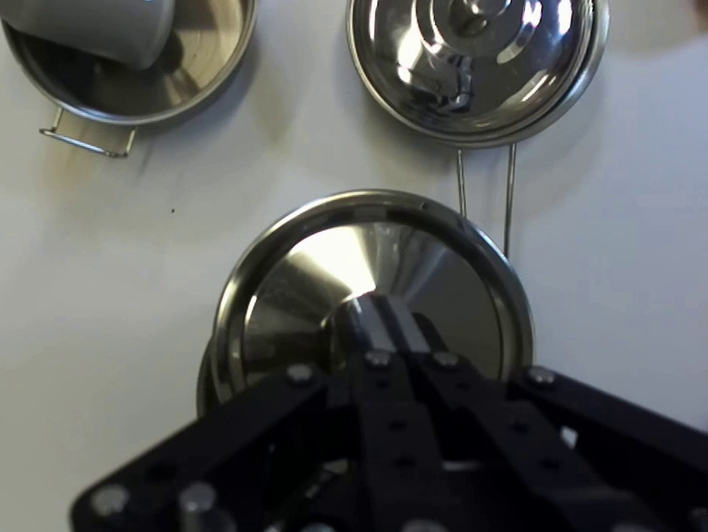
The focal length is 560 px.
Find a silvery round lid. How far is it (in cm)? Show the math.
Location: (304, 305)
Edges: (216, 310), (516, 275)
Size in the image = sqrt((516 - 216)^2 + (310 - 275)^2) = 302 px
Physical size: about 9.9 cm
Distance from the camera = focal length * physical size / size in the image = 560 * 9.9 / 302 = 18.4 cm
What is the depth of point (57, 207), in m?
0.245
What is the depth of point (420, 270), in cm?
18.2
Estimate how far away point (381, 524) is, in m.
0.075
